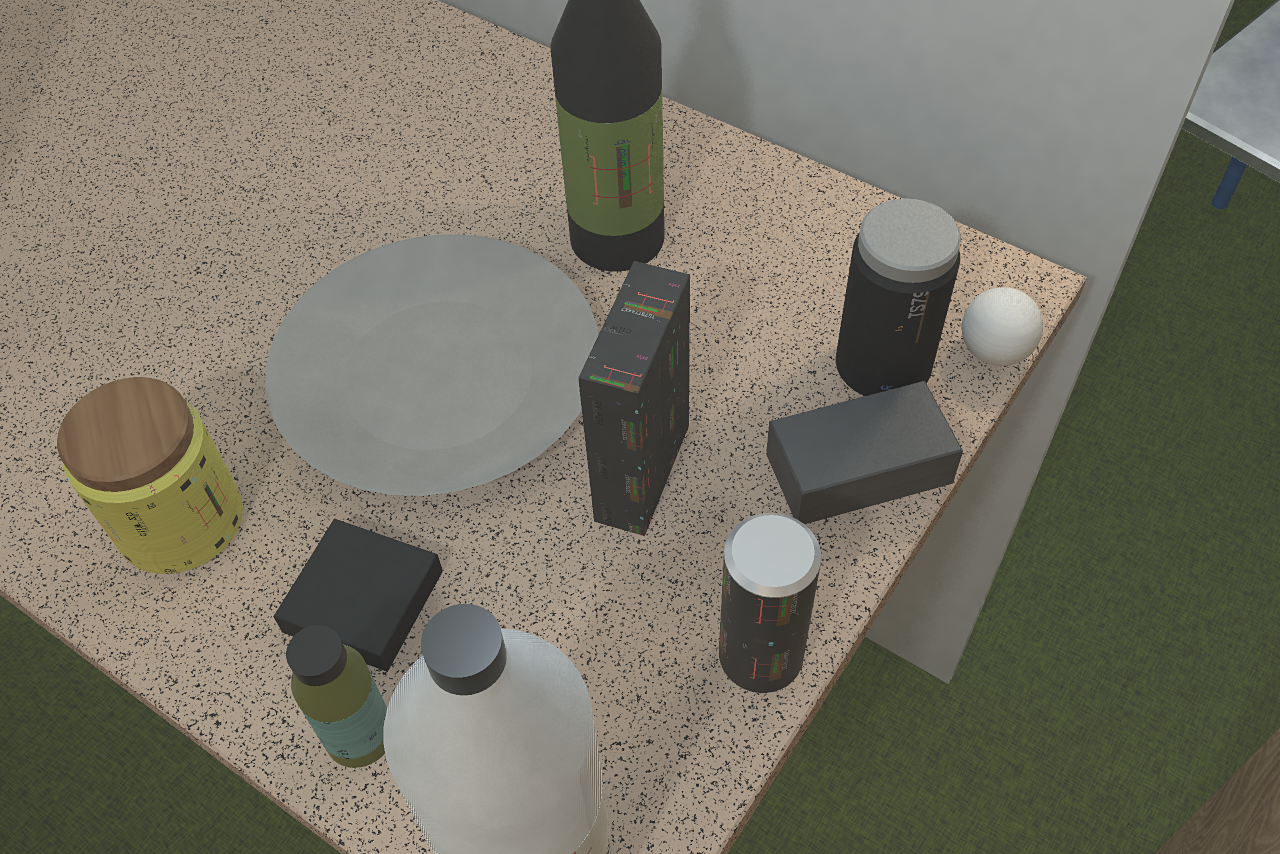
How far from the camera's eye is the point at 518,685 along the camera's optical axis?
0.487 meters

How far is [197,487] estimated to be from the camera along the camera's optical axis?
792mm

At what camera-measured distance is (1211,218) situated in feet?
7.398

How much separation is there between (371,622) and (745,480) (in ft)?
0.884

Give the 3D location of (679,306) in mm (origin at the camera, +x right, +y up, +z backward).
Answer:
(24, 73, -765)

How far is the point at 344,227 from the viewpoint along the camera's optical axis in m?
1.026

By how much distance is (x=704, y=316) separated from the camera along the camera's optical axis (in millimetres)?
960

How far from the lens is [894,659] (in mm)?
1776

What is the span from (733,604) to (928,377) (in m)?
0.288

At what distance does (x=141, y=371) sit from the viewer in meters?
0.944

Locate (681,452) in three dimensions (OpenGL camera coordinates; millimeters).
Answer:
(29, -18, -888)

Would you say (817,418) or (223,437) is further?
(223,437)

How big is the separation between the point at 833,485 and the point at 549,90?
495mm

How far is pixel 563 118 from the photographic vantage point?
2.907ft

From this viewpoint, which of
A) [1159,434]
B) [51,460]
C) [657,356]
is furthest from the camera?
[1159,434]

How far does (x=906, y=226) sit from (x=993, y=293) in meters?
0.118

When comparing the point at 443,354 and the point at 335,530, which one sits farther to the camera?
the point at 443,354
